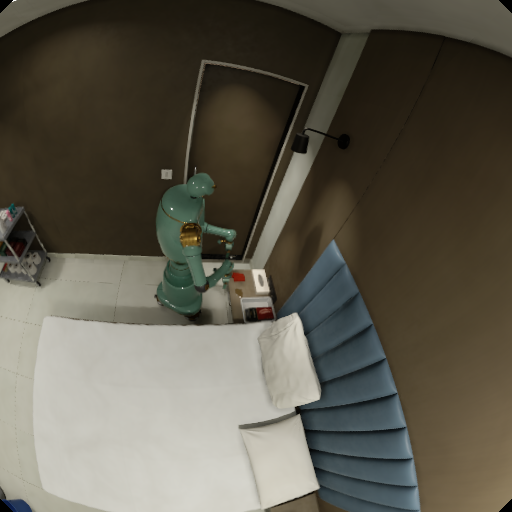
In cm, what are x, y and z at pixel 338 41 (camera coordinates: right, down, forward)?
(58.1, -151.0, 86.2)

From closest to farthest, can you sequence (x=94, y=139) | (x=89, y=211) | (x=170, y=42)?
(x=170, y=42) → (x=94, y=139) → (x=89, y=211)

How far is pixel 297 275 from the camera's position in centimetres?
147.3

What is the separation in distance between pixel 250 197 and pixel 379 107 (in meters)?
1.453

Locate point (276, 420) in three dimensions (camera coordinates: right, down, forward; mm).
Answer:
(138, 1107, 1128)

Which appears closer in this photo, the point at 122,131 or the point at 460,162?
the point at 460,162

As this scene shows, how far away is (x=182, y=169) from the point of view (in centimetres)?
154.7

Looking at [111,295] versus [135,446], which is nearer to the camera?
[135,446]

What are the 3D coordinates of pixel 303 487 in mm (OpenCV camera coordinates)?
(296, 1442, 728)

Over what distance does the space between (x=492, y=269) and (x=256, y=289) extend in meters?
1.746

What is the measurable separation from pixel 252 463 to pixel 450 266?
4.611ft

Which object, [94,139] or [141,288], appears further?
[141,288]

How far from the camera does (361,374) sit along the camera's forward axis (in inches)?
30.91

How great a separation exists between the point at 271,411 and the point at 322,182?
1.525 metres

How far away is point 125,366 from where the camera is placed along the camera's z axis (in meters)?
1.093

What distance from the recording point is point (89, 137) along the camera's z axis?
108.8cm

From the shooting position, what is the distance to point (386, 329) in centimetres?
72.7

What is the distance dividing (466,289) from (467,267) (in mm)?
68

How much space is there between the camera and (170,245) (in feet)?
3.886

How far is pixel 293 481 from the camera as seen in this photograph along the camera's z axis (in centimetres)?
74.8

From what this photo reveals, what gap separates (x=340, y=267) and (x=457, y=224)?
635 millimetres

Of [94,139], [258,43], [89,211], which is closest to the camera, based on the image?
[258,43]

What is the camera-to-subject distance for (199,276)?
1.171m
